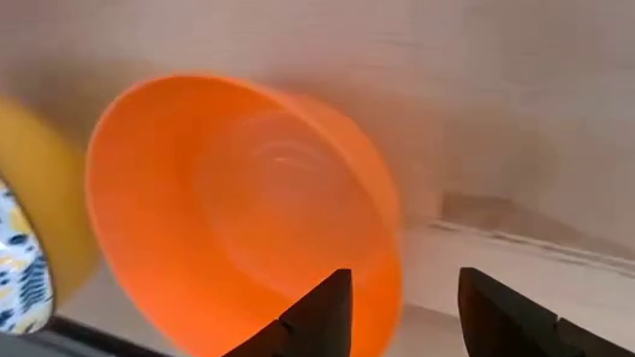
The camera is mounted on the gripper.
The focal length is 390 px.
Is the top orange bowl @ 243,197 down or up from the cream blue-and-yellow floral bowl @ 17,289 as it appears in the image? up
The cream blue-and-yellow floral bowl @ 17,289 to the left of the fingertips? yes
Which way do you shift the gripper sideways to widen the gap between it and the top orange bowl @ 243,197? right
